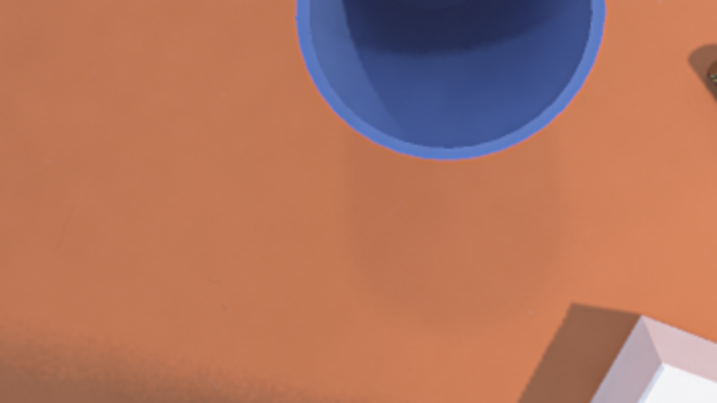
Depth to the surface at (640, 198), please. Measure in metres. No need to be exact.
About 0.38 metres.
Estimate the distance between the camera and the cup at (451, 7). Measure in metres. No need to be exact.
About 0.34 metres.
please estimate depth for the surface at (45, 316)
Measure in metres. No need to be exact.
About 0.40 metres.
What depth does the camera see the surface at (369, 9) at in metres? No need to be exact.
About 0.32 metres.
